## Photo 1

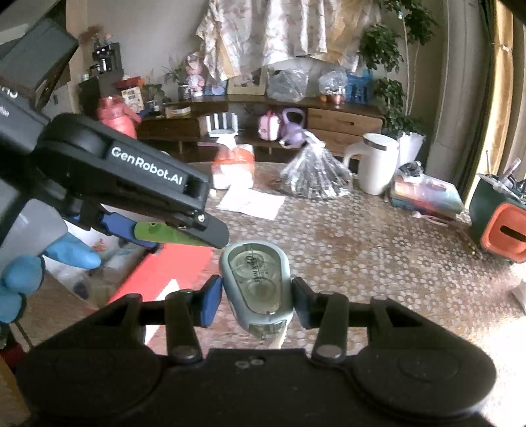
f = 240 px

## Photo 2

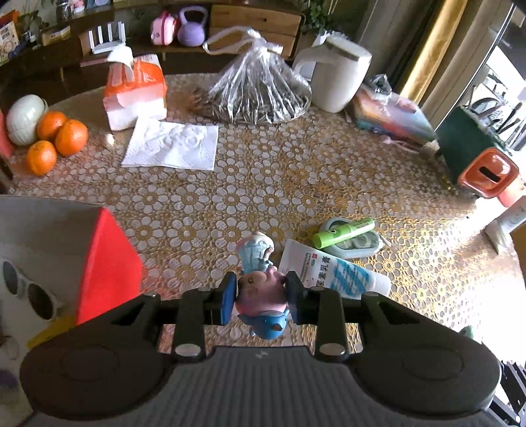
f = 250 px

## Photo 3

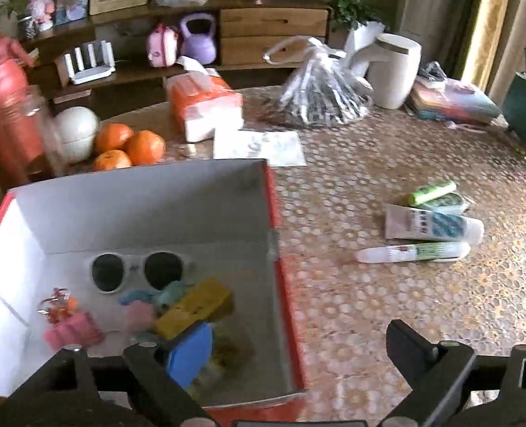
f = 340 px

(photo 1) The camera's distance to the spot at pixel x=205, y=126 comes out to 6 ft.
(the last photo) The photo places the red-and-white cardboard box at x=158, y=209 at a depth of 1 ft.
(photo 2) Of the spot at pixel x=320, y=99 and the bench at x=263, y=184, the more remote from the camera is the spot at pixel x=320, y=99.
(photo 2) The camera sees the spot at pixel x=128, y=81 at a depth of 1 ft.
